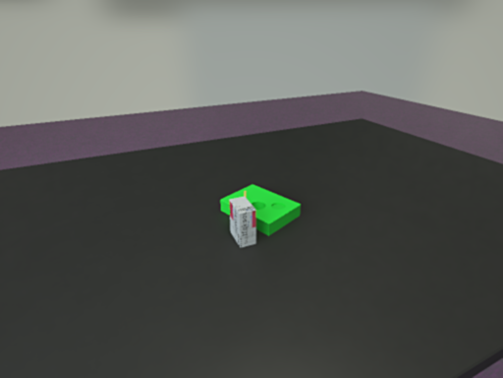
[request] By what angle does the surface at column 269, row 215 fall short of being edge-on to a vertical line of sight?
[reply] around 90 degrees
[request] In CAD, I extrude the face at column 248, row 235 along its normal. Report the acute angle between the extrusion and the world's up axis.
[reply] around 90 degrees
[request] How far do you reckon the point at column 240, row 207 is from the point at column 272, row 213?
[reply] around 9.0 centimetres
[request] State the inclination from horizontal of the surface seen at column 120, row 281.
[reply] around 0 degrees
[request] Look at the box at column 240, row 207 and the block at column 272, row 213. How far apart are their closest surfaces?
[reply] around 1.4 centimetres
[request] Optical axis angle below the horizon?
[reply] around 27 degrees
